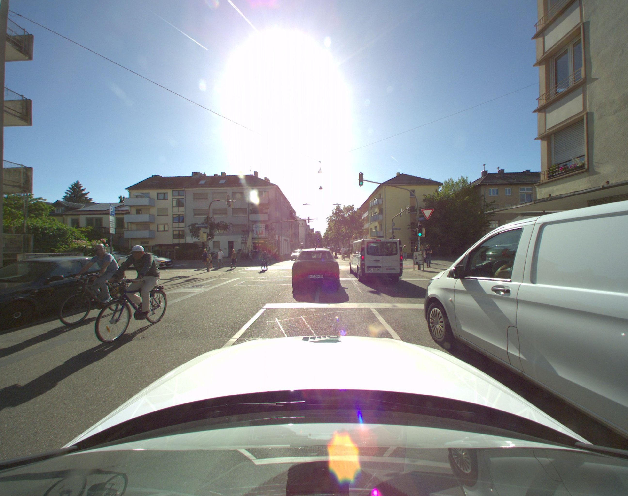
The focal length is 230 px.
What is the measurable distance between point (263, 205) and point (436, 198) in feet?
88.5

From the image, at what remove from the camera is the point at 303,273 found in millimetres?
8286

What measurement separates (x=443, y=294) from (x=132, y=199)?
163 ft

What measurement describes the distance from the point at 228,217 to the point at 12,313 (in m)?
37.4

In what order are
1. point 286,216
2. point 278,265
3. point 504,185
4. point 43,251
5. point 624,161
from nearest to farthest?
point 624,161 → point 43,251 → point 278,265 → point 504,185 → point 286,216

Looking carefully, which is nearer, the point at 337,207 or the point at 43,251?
the point at 43,251

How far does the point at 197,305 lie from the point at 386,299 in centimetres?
543

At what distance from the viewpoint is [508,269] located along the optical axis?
241 centimetres

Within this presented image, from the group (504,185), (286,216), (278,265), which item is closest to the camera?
(278,265)

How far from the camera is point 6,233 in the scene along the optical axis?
26.8 ft

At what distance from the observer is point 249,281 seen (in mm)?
11213

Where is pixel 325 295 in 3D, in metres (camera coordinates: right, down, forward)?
(0.22, 1.60, 7.72)

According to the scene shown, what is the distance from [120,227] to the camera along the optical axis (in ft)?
135

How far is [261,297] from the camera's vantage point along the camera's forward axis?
7399 mm

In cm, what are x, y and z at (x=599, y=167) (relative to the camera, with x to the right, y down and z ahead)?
(824, -230, 689)

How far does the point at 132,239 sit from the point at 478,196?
2382 inches

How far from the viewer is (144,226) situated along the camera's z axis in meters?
41.1

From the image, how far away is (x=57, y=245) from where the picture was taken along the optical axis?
10.7 metres

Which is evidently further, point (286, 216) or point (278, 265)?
point (286, 216)

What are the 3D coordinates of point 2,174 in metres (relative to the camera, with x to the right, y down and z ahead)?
(-10.89, -2.47, 8.10)

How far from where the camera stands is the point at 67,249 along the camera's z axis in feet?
36.6

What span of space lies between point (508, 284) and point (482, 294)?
37cm

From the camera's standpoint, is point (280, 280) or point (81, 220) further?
point (81, 220)
